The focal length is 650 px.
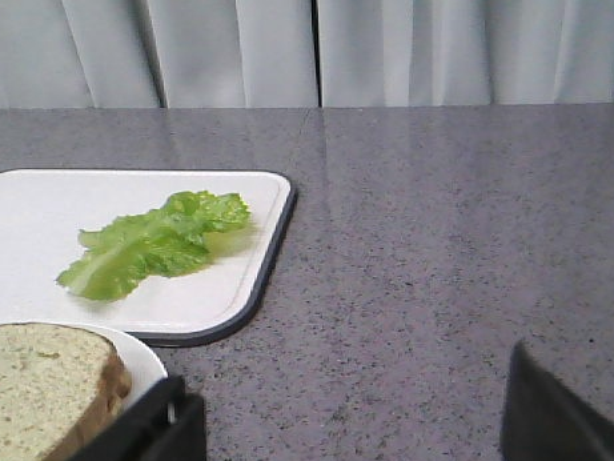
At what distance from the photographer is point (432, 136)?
2.273 ft

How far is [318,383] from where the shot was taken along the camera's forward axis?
0.39 meters

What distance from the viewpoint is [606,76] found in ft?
2.38

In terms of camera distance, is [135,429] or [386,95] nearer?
[135,429]

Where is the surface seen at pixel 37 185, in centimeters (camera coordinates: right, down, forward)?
(-25.4, -4.2, 63.9)

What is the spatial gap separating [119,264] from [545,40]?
516 mm

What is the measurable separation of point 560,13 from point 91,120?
54.4 centimetres

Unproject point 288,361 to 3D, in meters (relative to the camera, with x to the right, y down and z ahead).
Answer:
(-0.012, 0.082, 0.410)

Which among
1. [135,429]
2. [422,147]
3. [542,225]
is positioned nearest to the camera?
[135,429]

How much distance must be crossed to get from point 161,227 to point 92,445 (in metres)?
0.43

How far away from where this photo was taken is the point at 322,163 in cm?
65.4

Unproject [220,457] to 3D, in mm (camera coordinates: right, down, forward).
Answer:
(-46, 120, 350)

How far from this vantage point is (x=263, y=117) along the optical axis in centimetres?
76.9

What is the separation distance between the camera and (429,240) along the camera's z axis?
51.9 cm

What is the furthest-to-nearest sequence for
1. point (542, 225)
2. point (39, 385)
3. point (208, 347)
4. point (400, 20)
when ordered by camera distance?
point (400, 20) → point (542, 225) → point (208, 347) → point (39, 385)

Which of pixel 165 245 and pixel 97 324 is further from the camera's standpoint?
pixel 165 245

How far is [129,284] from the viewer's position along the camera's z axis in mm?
483

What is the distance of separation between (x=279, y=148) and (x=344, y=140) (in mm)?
70

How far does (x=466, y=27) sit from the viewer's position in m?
0.71

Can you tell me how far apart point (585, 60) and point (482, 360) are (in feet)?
1.52

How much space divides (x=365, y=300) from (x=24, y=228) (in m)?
0.31

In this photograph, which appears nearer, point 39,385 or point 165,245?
point 39,385

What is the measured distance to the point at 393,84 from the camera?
2.524 feet
